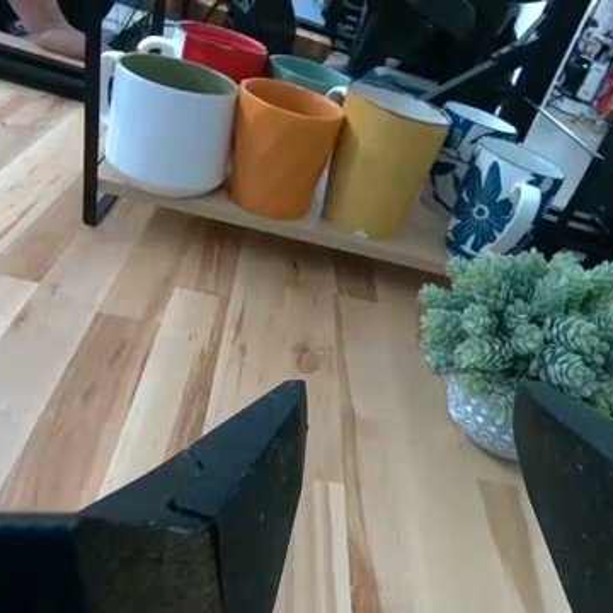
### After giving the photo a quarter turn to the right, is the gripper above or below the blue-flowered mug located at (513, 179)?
above

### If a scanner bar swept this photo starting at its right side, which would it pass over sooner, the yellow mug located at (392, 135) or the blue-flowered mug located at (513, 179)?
the blue-flowered mug

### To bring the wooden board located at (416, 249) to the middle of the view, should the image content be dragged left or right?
left

